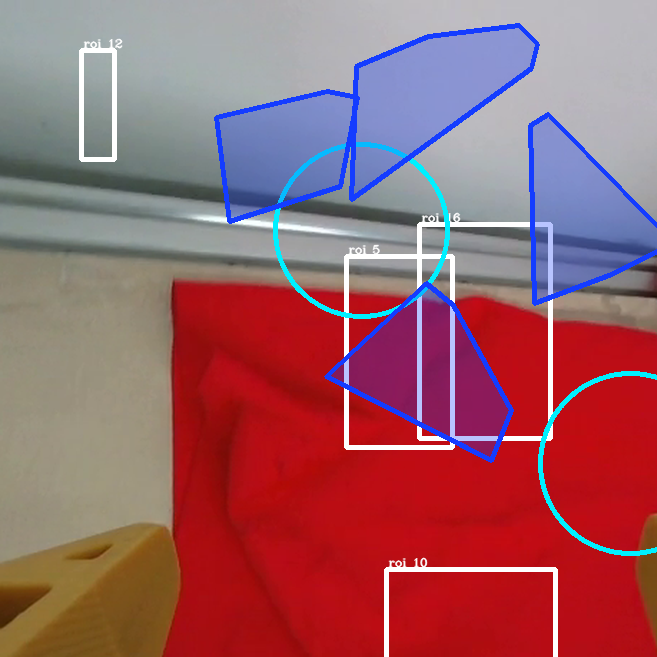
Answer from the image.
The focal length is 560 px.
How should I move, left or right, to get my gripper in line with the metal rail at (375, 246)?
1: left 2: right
1
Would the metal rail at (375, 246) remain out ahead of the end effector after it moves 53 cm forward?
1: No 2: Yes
1
